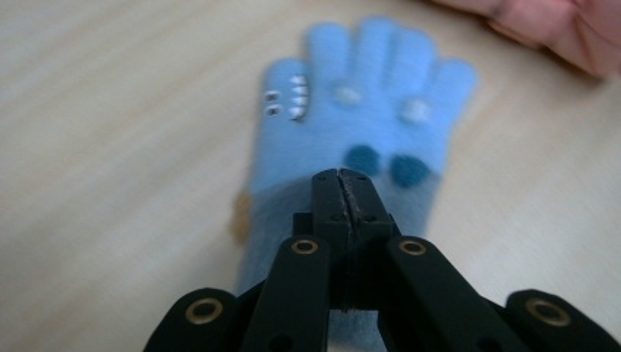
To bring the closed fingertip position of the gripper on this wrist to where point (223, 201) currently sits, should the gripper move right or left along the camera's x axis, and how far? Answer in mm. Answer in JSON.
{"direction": "left", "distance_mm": 43}

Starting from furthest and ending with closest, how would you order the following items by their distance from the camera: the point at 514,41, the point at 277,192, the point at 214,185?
1. the point at 514,41
2. the point at 214,185
3. the point at 277,192

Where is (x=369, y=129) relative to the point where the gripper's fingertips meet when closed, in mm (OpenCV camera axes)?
(12, -24, 3)

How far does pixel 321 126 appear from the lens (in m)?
0.116

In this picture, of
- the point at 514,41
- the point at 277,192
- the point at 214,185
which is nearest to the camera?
the point at 277,192

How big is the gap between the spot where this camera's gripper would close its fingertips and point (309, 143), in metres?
0.022

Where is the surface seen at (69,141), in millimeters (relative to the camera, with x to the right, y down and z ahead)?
(-98, -14, 128)

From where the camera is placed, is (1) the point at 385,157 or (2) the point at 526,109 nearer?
(1) the point at 385,157

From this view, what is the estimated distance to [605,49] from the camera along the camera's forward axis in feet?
0.396

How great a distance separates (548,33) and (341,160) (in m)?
0.104

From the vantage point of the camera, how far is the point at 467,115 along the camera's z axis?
138 mm

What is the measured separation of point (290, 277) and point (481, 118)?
4.65 inches

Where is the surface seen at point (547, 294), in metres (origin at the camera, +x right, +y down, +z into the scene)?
(0.045, 0.023, 0.060)

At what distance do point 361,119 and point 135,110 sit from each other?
94 millimetres

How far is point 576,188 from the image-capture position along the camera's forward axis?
130 millimetres

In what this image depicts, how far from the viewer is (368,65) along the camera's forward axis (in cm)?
13.0

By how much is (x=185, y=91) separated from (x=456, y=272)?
124 mm

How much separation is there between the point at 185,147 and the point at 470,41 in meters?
0.139

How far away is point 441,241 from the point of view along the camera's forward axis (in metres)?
0.121

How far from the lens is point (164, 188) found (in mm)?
123

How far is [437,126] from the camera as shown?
0.135 meters

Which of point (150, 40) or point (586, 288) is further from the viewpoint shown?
point (150, 40)

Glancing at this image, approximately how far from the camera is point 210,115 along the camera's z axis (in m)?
0.133

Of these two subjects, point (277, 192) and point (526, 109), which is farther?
point (526, 109)

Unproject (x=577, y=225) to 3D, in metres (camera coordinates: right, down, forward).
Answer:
(0.106, 0.019, 0.125)

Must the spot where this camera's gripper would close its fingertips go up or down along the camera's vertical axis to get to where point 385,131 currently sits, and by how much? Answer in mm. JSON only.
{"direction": "up", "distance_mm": 24}

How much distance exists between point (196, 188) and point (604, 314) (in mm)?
159
